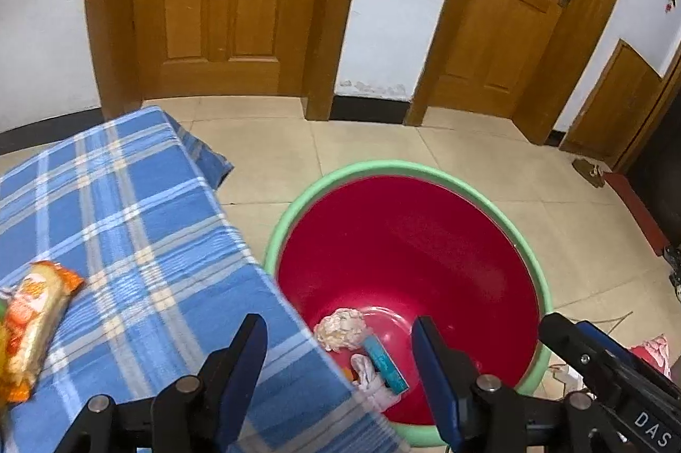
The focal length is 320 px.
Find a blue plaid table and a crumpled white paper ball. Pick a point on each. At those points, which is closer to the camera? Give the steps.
Blue plaid table: at (137, 227), depth ~ 19.9 cm
Crumpled white paper ball: at (342, 328), depth ~ 42.7 cm
Compare the depths: 19.9 < 42.7
Closer: blue plaid table
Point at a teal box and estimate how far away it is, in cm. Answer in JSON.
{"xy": [387, 364], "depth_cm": 37.3}
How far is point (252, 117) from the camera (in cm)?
125.3
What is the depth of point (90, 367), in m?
0.13
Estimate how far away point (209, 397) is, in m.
0.07
